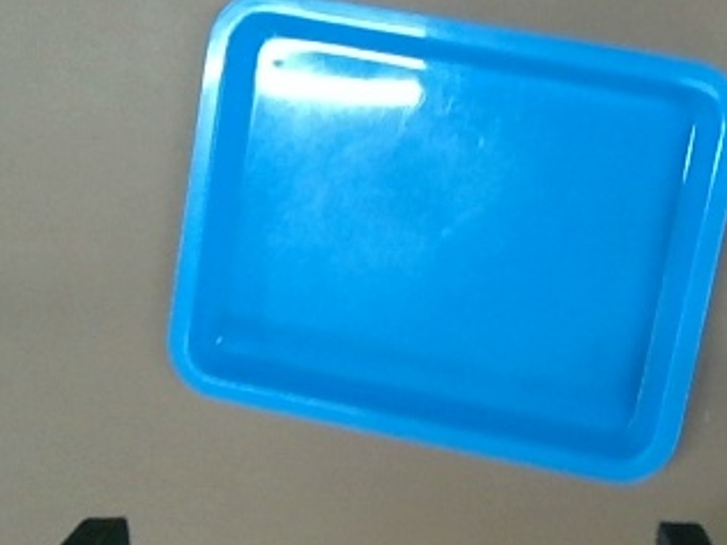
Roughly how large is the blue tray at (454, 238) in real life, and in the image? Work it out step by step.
Physical size ≈ 33.2 cm
Opposite edges: (190, 179), (711, 284)
Apparent size = √((711 - 190)² + (284 - 179)²) = 531 px
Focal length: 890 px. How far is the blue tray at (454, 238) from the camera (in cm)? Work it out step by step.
Distance = focal length · physical size / apparent size = 890 · 33.2 / 531 = 55.6 cm
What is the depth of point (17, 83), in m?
0.598
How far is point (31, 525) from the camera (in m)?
0.633
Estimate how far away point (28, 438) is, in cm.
62.6
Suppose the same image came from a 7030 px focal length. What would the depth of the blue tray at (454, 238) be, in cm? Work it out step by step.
Distance = focal length · physical size / apparent size = 7030 · 33.2 / 531 = 439.5 cm
